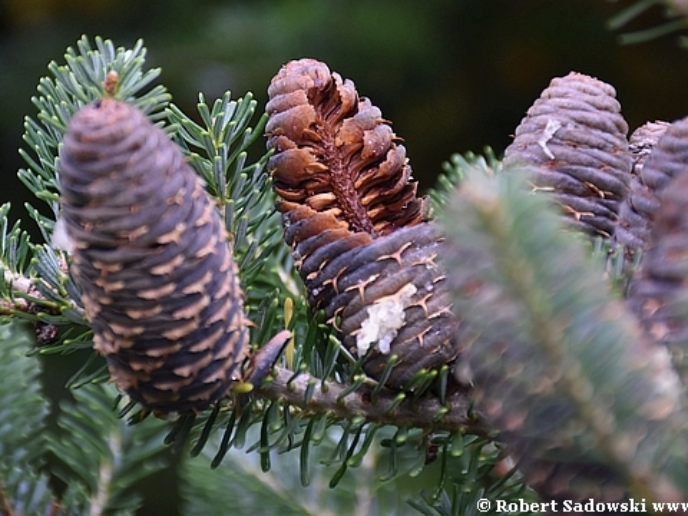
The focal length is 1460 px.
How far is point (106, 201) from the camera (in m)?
0.247
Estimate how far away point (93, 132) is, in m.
0.245
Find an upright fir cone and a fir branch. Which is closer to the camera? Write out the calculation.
Upright fir cone: at (356, 222), depth ≈ 30.0 cm
Fir branch: at (558, 340), depth ≈ 20.0 cm
Comparison: 20.0 < 30.0
Closer: fir branch
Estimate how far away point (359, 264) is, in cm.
28.7
